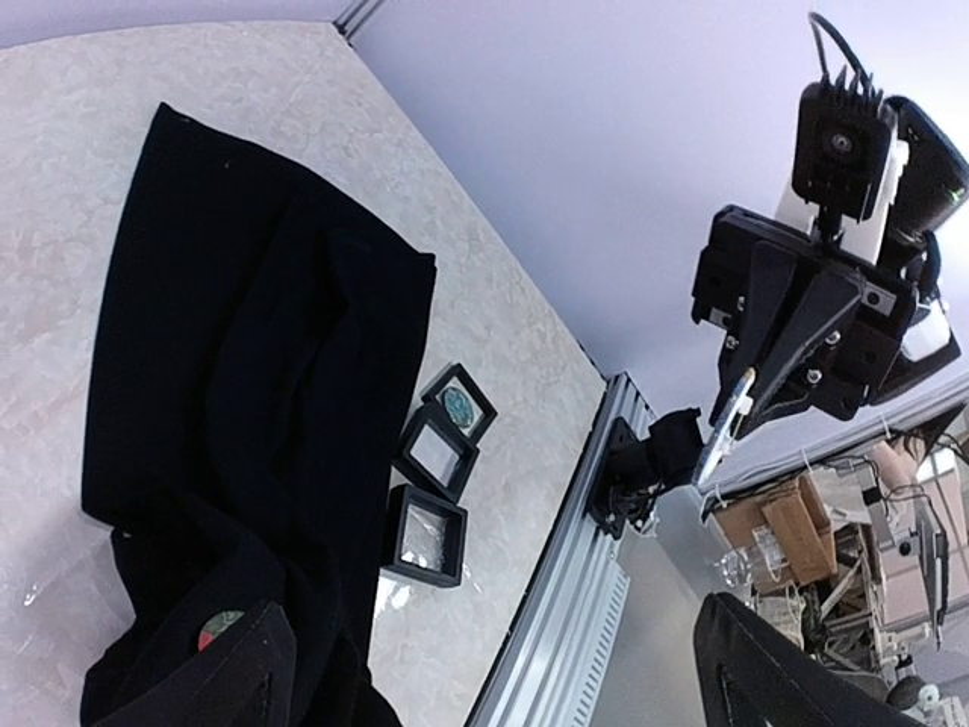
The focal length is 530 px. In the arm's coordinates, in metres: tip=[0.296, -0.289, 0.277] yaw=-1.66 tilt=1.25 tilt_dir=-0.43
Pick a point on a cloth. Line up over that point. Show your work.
Cloth: at (267, 309)
Where the gripper would land: (164, 649)
Error right in the picture ≈ 0.003 m
Error up in the picture ≈ 0.255 m
Picture right, in the arm's axes = (cos(yaw), sin(yaw)) = (cos(-1.66), sin(-1.66)) = (-0.089, -0.996)
Picture up, in the arm's axes = (-sin(yaw), cos(yaw)) = (0.996, -0.089)
Move = error right × picture right + error up × picture up = 0.003 × (-0.089, -0.996) + 0.255 × (0.996, -0.089) = (0.254, -0.026) m
New position = tip + move = (0.296, -0.289) + (0.254, -0.026) = (0.550, -0.315) m
Length of the move = √(0.254² + (-0.026)²) = 0.255 m
Lined up to begin with (within 0.02 m)? 0.255 ≥ 0.02, so no
